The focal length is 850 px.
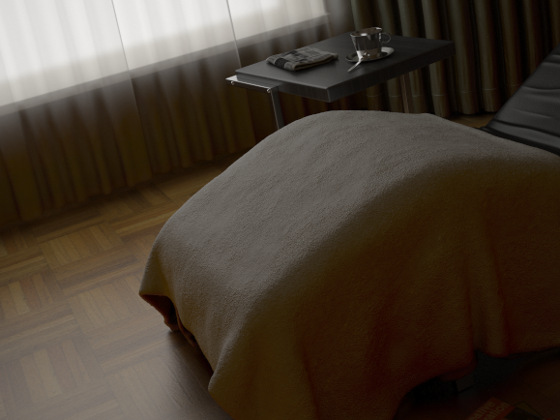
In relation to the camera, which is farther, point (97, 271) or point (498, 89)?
point (498, 89)

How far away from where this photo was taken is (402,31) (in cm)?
348

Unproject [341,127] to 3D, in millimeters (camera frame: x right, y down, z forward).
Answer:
(150, -202, 2077)

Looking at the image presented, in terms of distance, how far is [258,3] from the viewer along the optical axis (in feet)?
11.1

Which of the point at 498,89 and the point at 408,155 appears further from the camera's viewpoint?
the point at 498,89

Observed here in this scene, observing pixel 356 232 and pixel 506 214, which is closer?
pixel 356 232

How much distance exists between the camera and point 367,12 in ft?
11.6

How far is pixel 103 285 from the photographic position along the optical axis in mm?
2706

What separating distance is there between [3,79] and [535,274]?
2050 mm

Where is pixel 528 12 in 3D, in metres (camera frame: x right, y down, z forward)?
(0.97, -0.77, 3.31)

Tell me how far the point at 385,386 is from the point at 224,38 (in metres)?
1.95

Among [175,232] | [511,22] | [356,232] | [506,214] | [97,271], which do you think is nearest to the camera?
[356,232]

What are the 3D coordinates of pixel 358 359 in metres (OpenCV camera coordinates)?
(0.16, 0.30, 1.76)

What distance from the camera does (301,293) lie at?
1669mm

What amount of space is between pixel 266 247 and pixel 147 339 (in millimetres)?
713

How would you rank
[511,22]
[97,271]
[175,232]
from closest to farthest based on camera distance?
[175,232] < [97,271] < [511,22]

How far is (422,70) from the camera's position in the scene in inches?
138

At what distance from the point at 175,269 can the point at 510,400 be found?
2.59ft

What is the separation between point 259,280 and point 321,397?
0.27m

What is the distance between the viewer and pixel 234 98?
349cm

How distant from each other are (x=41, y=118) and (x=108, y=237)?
545 millimetres

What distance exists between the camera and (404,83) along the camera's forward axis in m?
2.91

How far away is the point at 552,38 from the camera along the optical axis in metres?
3.38
